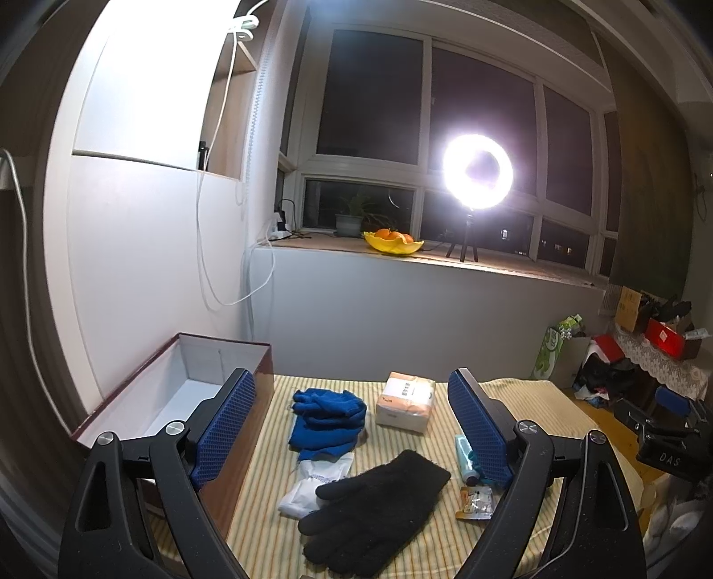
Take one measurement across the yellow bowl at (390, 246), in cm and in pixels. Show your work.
Actual size: about 17.6 cm
Edge pixels: (365, 240), (418, 249)
Size in the image = sqrt((418 - 365)^2 + (249 - 240)^2) = 54 px
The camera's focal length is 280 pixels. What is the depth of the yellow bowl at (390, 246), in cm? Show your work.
Distance from the camera = focal length * actual size / size in the image = 280 * 17.6 / 54 = 91.3 cm
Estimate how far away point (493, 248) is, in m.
1.60
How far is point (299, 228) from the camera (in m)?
1.51
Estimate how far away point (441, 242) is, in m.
1.53
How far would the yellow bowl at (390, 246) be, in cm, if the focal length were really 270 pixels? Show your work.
Distance from the camera = focal length * actual size / size in the image = 270 * 17.6 / 54 = 88.0 cm
